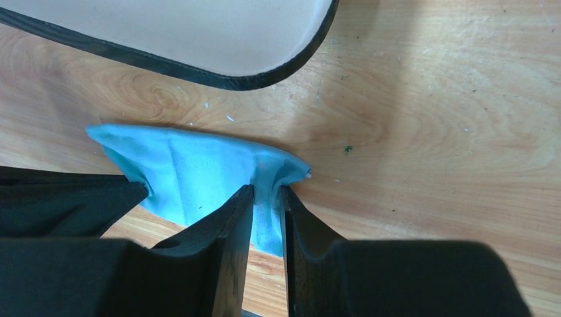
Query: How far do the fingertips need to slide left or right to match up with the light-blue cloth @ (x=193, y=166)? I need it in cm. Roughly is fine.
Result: 4 cm left
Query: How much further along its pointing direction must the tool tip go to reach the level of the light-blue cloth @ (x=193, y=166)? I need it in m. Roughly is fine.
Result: 0.02 m
